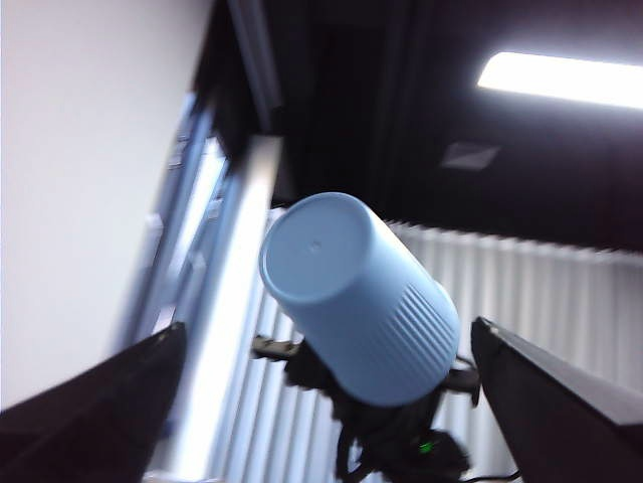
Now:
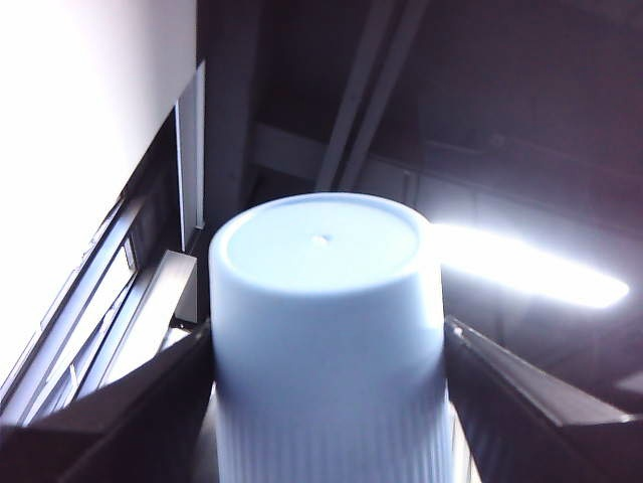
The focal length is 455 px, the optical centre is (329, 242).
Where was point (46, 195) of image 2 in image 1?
[122, 108]
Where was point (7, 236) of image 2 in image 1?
[100, 153]
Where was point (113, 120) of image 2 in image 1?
[162, 14]
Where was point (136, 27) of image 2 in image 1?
out of view
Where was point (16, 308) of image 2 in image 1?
[128, 213]
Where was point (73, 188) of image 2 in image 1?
[145, 95]
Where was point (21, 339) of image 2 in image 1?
[141, 238]
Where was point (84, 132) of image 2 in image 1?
[138, 35]
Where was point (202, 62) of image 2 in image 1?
out of view
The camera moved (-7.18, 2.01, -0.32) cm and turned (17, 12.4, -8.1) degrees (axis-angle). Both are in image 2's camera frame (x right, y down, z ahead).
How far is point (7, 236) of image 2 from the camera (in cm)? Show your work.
In image 1: (100, 153)
Lens distortion: small
Corrected for the turn = (100, 153) rotated by (-17, -12.4, 8.1) degrees = (-25, 244)
Parallax in x = -25 − 7 = -32 px
Pixels from centre = -25 − 329 = -354 px
Depth = (focal length × move right − pixels from centre × move ahead) / parallax = (455 × (-7.18) − (-354) × (-0.32)) / (-32) = (-3266.9 − 113.28) / (-32) = -3380.18 / (-32) = 105.6 cm
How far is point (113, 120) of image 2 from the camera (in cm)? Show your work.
In image 1: (162, 14)
Lens distortion: small
Corrected for the turn = (162, 14) rotated by (-17, -12.4, 8.1) degrees = (90, 124)
Parallax in x = 90 − 113 = -23 px
Pixels from centre = 90 − 329 = -239 px
Depth = (focal length × move right − pixels from centre × move ahead) / parallax = (455 × (-7.18) − (-239) × (-0.32)) / (-23) = (-3266.9 − 76.48) / (-23) = -3343.38 / (-23) = 145.4 cm
